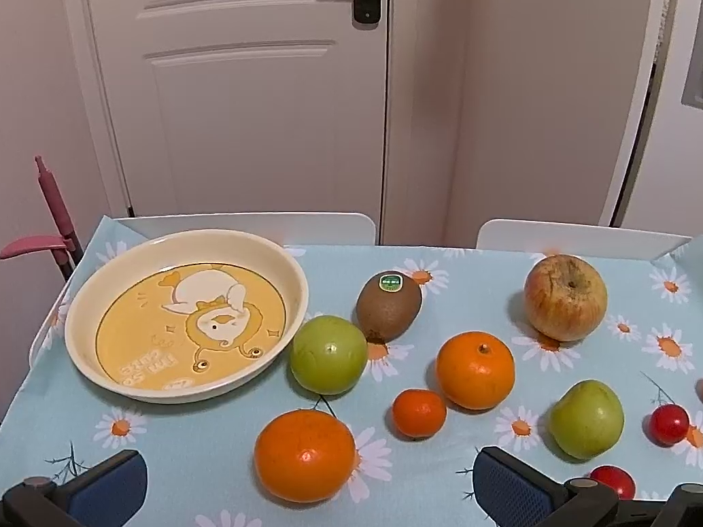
**1 inch wide hole, the green apple located at (329, 353) pass or not**
No

**Depth reading at the kiwi located at (389, 301)? Use a full sentence.**
In this image, the depth of the kiwi located at (389, 301) is roughly 15.3 inches.

**I'm trying to figure out if the green apple located at (329, 353) or the cream plate located at (189, 313) is closer to the camera. Which? Use a full sentence.**
Of the green apple located at (329, 353) and the cream plate located at (189, 313), the shallower in depth is the green apple.

